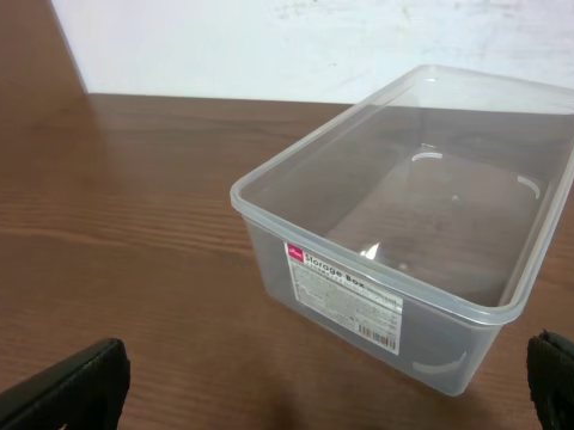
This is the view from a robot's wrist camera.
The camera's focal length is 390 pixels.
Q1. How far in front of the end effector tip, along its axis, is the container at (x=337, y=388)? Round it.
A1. Roughly 4 inches ahead of the tips.

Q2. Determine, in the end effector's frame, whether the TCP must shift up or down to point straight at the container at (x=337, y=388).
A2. The gripper should go down.

